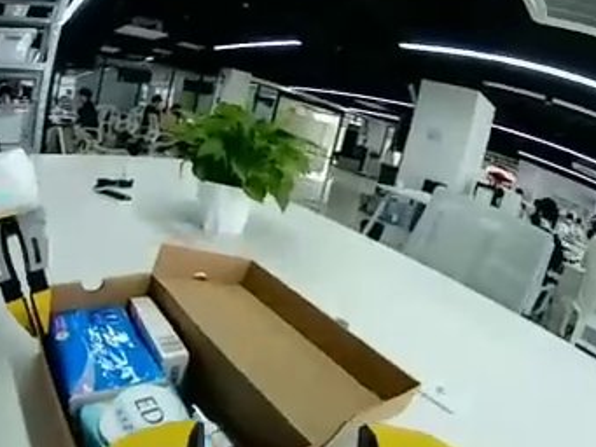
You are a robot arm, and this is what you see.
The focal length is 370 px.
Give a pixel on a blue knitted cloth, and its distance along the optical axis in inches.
not found

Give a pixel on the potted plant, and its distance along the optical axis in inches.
(240, 166), 33.2 inches

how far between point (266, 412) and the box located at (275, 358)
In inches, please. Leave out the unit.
3.4

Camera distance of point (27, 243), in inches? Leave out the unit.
11.4

